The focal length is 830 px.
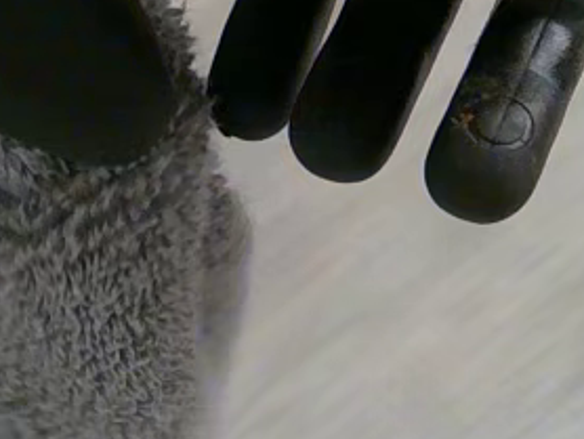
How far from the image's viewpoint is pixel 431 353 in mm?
571

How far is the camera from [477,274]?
57.2 cm

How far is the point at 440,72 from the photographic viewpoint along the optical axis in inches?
23.19

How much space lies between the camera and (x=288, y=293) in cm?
58.6

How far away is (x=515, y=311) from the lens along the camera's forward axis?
56.7 centimetres

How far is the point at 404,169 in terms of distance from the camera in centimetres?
58.6

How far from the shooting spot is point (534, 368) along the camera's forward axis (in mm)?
561
